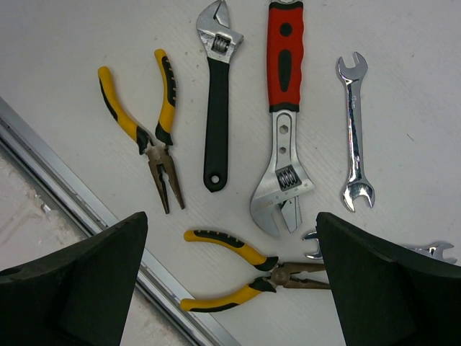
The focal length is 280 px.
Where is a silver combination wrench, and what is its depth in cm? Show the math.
Location: (353, 137)
Edges: (352, 67), (358, 196)
Size in the image = sqrt((358 - 352)**2 + (196 - 67)**2) = 129 px
Real size ~ 12.8 cm
Depth = focal length * real size / size in the image = 280 * 12.8 / 129 = 27.8 cm
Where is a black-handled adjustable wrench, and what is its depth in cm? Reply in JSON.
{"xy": [216, 108], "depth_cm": 28.2}
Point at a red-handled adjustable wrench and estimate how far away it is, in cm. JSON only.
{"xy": [283, 108], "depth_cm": 27.3}
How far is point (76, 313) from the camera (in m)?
0.083
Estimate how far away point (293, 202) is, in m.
0.271
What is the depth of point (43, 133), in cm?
29.8
